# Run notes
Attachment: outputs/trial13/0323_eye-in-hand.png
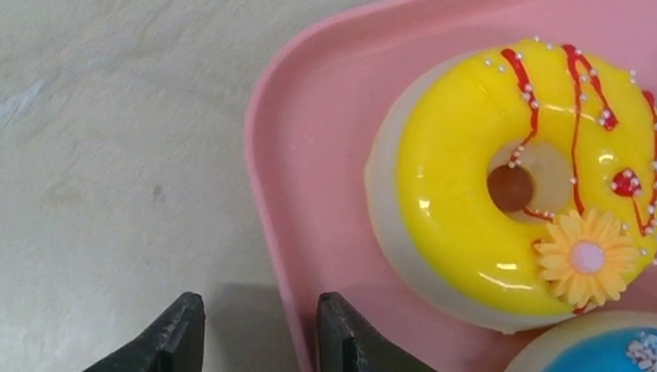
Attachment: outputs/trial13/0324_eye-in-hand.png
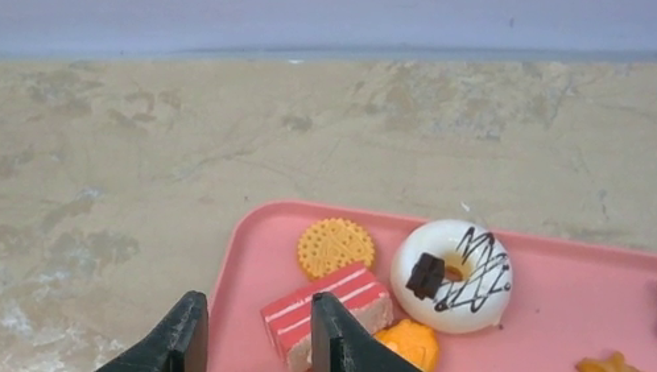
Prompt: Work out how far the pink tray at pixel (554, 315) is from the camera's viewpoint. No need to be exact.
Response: About 34 cm.

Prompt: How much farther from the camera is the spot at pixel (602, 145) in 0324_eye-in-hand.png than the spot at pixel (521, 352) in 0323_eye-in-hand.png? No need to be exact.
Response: 29 cm.

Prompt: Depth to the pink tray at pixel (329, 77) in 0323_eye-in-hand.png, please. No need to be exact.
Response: About 16 cm.

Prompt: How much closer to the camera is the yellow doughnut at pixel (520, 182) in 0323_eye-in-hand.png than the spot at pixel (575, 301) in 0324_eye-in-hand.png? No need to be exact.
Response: 20 cm.

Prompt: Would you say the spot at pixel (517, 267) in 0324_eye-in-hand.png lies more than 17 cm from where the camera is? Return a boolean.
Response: True

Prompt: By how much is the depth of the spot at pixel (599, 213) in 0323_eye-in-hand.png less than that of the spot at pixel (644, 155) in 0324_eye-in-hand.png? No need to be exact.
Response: 29 cm.

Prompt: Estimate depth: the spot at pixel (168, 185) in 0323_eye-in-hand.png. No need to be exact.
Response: About 16 cm.

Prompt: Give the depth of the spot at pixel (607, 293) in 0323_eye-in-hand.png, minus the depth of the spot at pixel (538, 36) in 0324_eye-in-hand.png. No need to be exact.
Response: -38 cm.

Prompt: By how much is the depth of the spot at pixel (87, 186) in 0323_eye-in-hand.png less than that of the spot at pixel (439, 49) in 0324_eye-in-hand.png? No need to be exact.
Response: 34 cm.

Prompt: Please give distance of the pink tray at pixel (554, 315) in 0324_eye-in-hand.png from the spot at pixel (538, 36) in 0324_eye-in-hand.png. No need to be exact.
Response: About 26 cm.

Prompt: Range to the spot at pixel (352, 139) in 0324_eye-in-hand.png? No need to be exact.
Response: About 43 cm.

